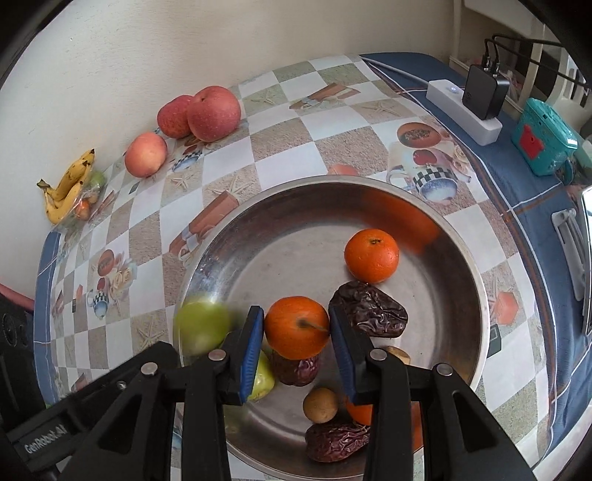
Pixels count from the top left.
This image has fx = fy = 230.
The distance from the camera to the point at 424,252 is 6.0 in.
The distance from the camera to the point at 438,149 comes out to 7.1 in.
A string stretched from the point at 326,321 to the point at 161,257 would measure 7.8 in.
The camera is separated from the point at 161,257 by 8.7 in.
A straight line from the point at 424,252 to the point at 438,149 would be 4.7 in long.
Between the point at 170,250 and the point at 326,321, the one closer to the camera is the point at 326,321.
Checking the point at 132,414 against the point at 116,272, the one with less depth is the point at 132,414.
